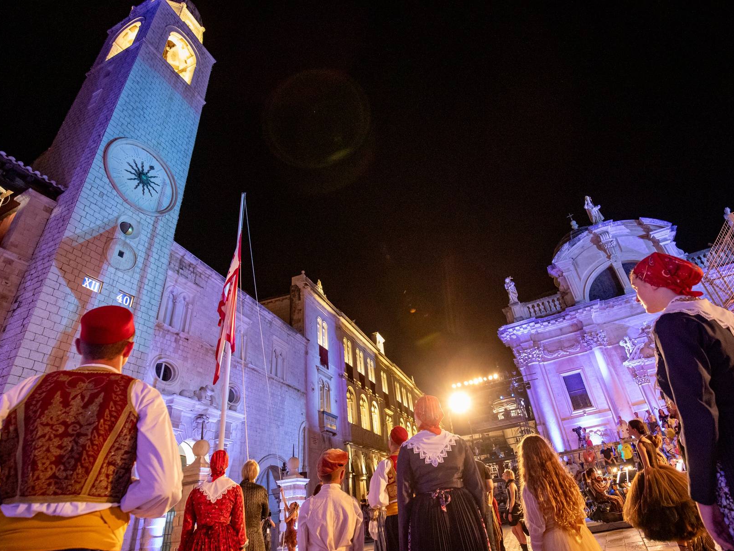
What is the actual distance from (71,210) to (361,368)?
2046 cm

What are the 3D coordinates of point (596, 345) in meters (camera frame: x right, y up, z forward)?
(11.66, -3.57, 18.28)

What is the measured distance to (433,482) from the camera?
3.05m

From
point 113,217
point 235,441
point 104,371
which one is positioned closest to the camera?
point 104,371

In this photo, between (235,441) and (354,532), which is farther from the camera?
(235,441)

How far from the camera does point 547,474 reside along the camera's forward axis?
318 cm

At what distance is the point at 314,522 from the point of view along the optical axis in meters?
3.71

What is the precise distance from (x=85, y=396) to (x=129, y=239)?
10603mm

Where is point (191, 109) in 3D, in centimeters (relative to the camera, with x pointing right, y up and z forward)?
(-681, 649, 1513)

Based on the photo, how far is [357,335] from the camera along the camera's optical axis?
91.0 ft

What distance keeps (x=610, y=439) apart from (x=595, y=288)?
7787 millimetres

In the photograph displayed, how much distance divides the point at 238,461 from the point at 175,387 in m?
3.46

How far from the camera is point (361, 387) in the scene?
25.6 meters

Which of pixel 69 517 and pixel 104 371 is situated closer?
pixel 69 517

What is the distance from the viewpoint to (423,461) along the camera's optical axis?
3.12 meters

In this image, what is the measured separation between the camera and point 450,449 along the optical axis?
313 centimetres

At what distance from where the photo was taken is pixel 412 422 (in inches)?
1390

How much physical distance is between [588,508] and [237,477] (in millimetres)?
10496

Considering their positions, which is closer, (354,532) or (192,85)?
(354,532)

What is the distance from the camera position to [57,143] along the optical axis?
1282 centimetres

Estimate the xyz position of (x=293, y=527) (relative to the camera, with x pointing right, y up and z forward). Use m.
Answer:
(-1.60, -5.59, 8.54)

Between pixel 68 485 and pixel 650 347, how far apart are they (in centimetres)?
1688

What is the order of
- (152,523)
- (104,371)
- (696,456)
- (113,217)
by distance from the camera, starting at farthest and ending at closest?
1. (113,217)
2. (152,523)
3. (104,371)
4. (696,456)
